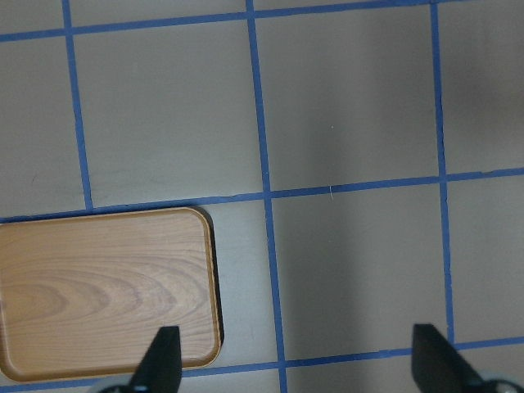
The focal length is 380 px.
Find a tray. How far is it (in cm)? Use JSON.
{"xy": [92, 284], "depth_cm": 51.9}
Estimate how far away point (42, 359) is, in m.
0.525
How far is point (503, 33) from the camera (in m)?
0.507
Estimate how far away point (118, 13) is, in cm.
49.8
